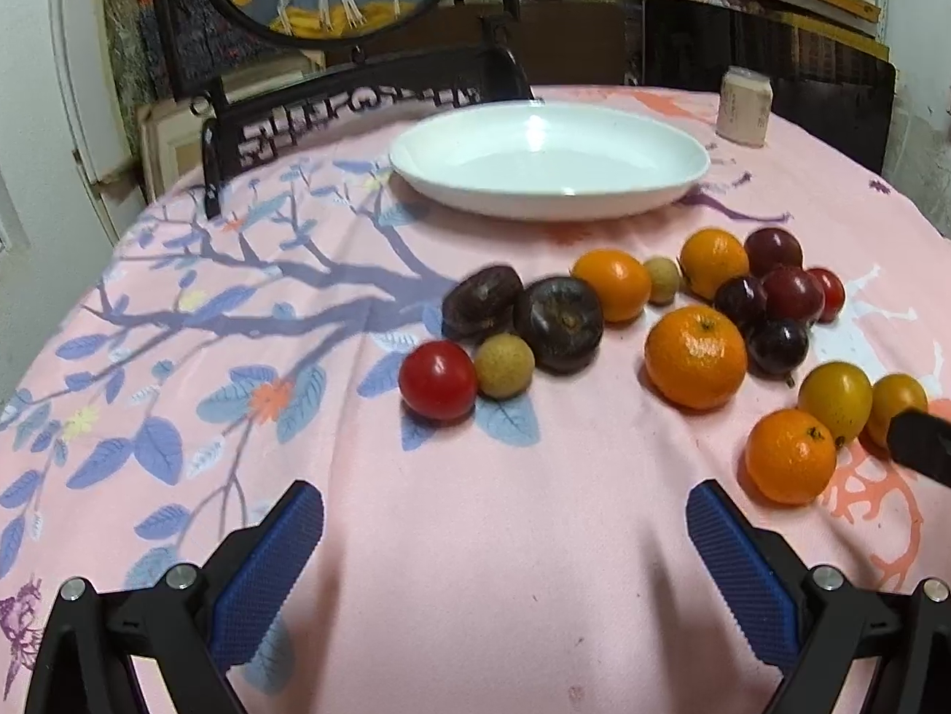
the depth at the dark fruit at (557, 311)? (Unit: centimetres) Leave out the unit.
19.0
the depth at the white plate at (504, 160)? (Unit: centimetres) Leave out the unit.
36.4
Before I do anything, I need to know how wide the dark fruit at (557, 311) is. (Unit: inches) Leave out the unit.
1.5
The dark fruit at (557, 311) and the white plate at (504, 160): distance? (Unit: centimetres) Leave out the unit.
23.0
